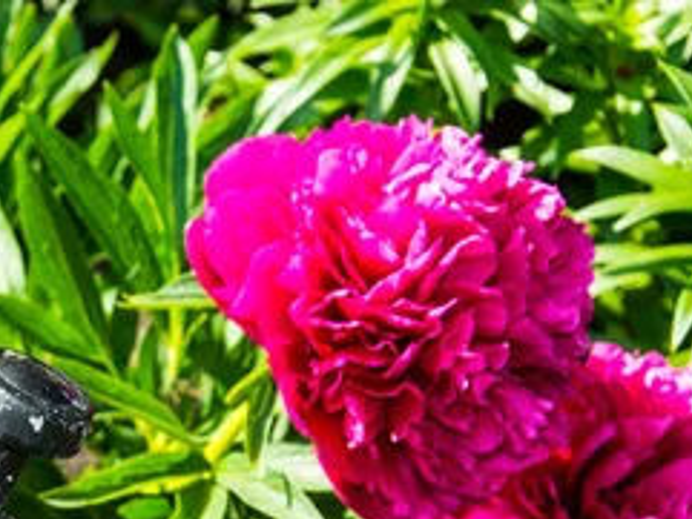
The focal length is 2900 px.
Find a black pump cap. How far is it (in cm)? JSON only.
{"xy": [12, 425], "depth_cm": 75.5}
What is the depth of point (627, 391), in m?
0.947
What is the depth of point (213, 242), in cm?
88.8
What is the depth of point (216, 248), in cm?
88.8
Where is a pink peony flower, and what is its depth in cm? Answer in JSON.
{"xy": [400, 305], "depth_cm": 85.4}
